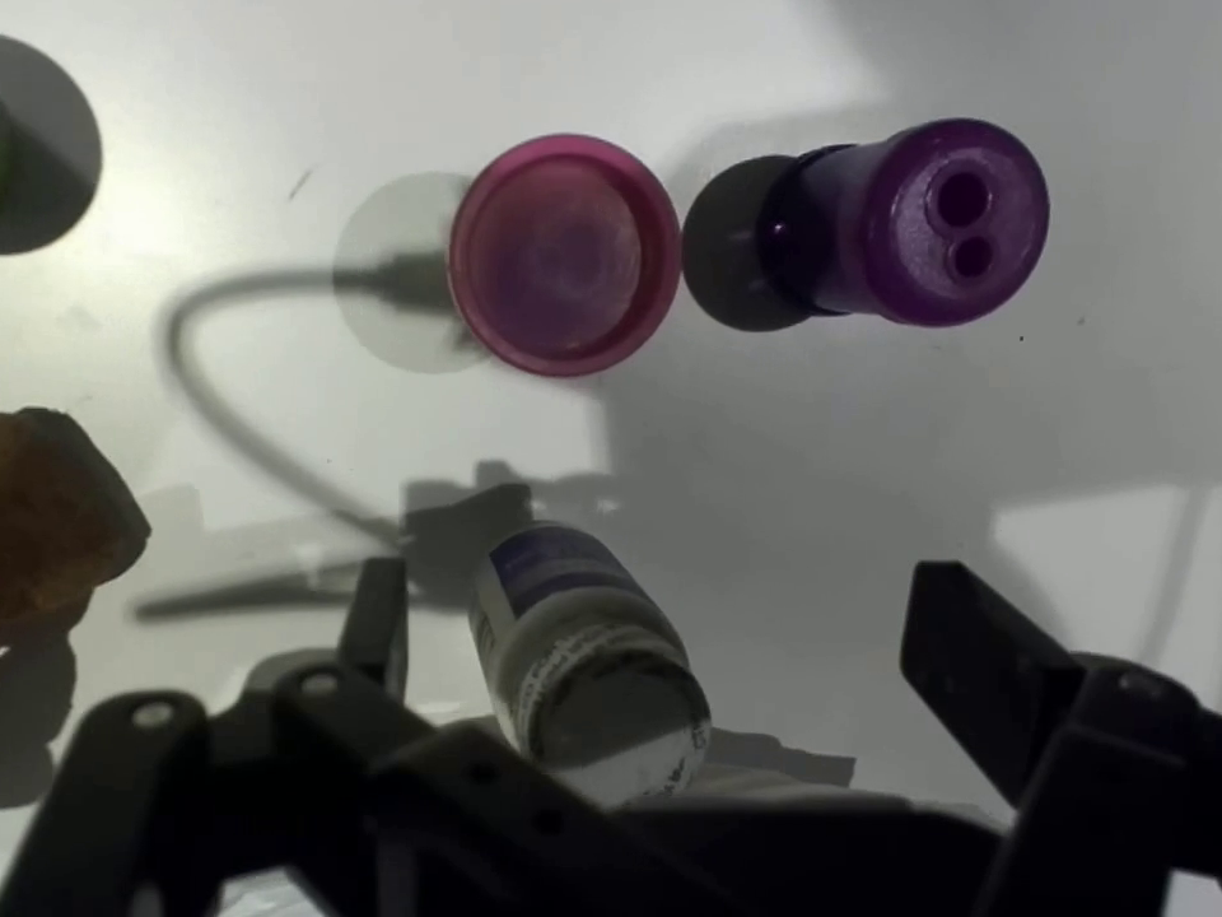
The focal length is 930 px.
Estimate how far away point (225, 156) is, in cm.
23.8
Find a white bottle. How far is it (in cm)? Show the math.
Location: (575, 650)
Opposite edges: (494, 711), (670, 622)
Size in pixels = √((670 - 494)² + (711 - 622)²) = 197 px
True size ≈ 4.4 cm
Distance from the camera = focal length · true size / size in pixels = 930 · 4.4 / 197 = 20.8 cm
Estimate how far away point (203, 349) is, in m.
0.248
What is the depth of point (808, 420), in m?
0.275
